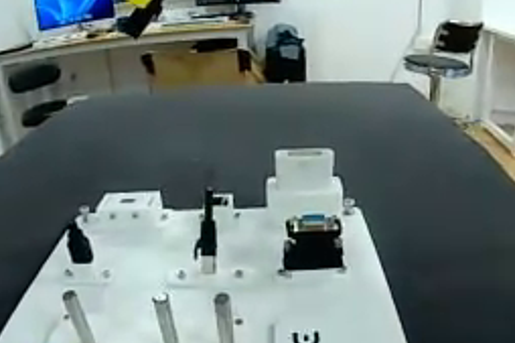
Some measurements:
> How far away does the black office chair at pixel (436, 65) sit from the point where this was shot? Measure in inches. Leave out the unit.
80.1
